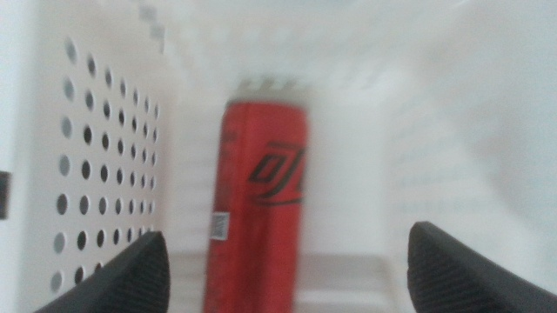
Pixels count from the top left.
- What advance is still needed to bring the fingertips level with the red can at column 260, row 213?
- 4.1 inches forward.
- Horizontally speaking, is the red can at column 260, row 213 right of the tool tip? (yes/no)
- no
